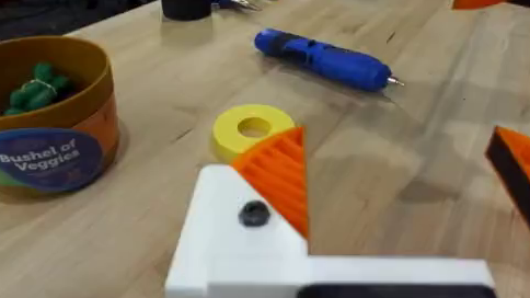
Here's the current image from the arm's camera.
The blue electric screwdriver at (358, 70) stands 4.2 centimetres high.
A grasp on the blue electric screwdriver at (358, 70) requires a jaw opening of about 4.3 centimetres.
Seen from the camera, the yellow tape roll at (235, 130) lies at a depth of 42.6 centimetres.
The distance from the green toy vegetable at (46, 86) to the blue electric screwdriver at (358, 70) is 34.1 centimetres.
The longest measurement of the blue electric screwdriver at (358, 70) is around 22.0 centimetres.
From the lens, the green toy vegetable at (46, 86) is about 36.1 centimetres away.
